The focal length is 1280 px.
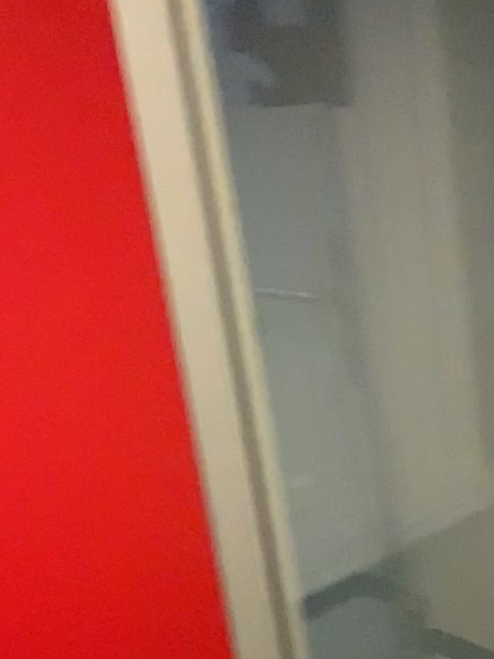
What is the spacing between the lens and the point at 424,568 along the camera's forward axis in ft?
5.00

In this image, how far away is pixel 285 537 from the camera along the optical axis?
187 cm

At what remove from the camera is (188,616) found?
1.06m

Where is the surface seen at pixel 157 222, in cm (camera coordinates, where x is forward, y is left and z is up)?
(100, 7, 8)

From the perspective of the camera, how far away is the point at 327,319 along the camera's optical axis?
1890 millimetres

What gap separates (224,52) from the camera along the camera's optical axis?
1770 millimetres

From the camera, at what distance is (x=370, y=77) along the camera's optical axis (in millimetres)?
1595

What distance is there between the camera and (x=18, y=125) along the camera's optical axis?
0.94 metres

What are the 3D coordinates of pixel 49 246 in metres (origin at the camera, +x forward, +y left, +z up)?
(0.96, 0.14, 0.06)

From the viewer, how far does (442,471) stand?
167cm

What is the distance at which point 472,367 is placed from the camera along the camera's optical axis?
159cm
